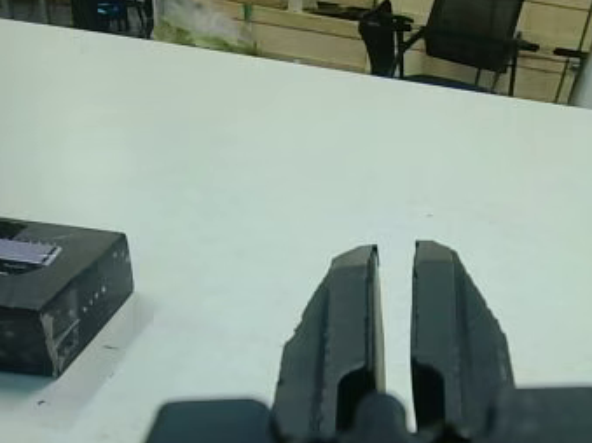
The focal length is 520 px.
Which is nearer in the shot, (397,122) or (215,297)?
(215,297)

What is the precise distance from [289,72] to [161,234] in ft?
1.35

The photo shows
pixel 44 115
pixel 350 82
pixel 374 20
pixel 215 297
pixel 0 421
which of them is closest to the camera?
pixel 0 421

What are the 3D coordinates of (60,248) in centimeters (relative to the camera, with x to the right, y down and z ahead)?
(-8.1, 1.0, 20.1)

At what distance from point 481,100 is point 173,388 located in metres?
0.53

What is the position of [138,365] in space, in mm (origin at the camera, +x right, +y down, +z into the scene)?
(-52, 48, 182)

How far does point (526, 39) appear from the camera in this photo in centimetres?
256.2

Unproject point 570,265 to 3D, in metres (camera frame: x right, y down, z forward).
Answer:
(0.143, 0.022, 0.252)

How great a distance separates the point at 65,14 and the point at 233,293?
13.669 feet

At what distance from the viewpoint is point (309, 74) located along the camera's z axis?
63.2cm

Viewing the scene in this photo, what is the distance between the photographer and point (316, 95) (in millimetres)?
543

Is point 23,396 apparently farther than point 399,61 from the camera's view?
No

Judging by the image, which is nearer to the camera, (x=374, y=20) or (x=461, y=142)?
(x=461, y=142)

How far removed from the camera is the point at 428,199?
0.32 m

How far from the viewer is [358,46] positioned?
8.920 ft

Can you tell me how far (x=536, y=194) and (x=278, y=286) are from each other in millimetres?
214

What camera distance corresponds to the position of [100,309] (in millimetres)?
200

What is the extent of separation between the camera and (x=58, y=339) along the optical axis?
0.18 metres

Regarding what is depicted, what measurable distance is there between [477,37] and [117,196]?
2413 mm

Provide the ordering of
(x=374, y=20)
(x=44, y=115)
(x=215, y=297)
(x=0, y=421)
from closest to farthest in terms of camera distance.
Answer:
(x=0, y=421)
(x=215, y=297)
(x=44, y=115)
(x=374, y=20)

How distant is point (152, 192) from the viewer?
1.019ft

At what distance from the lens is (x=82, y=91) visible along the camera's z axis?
0.49 meters

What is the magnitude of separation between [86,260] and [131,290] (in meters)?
0.03
